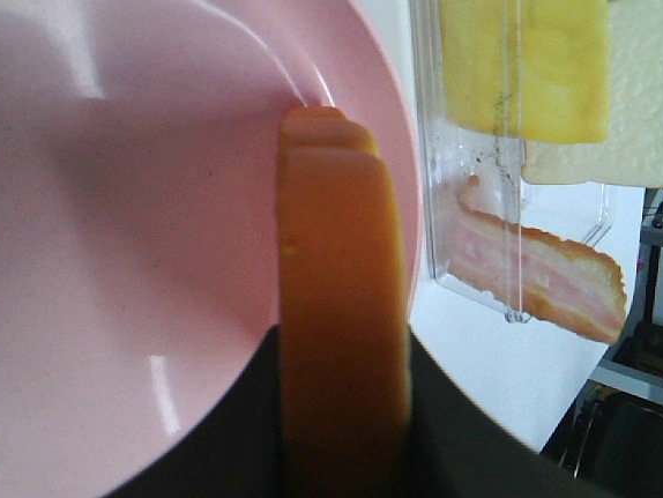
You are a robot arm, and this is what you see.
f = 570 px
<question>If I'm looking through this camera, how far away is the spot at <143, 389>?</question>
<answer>17.7 centimetres.</answer>
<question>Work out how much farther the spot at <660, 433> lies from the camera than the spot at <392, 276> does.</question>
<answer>202.0 centimetres.</answer>
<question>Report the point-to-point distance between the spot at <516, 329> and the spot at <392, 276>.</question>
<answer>36.4 centimetres.</answer>
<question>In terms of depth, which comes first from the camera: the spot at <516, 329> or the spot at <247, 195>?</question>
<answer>The spot at <247, 195>.</answer>
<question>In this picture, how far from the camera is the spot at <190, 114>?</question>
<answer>16.7 centimetres.</answer>
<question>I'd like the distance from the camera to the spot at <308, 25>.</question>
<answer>17.5 centimetres.</answer>
